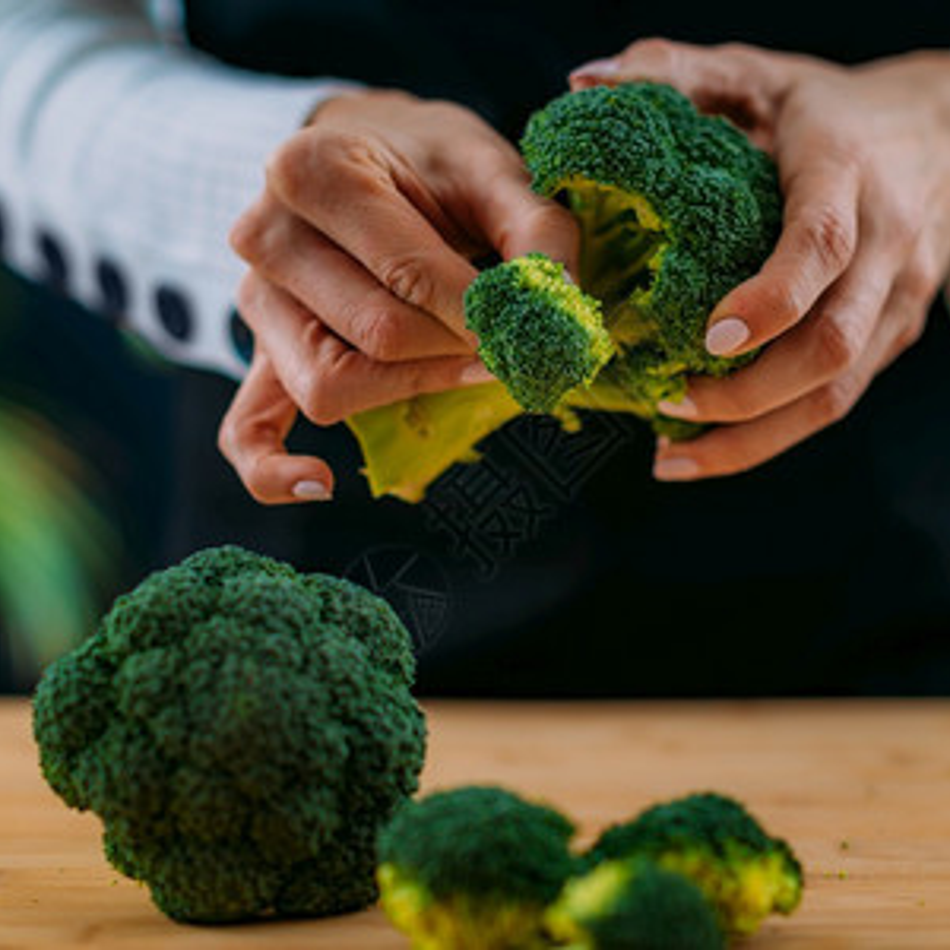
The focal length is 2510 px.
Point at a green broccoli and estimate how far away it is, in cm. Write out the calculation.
Location: (631, 267)
Edges: (410, 498), (733, 128)
Apparent size = √((733 − 410)² + (498 − 128)²) = 491 px
Actual size ≈ 12.5 cm
Depth = focal length × actual size ÷ apparent size = 2510 × 12.5 ÷ 491 = 63.9 cm
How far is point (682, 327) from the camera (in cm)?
64.2
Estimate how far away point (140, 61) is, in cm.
85.9
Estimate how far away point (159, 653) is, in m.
0.595
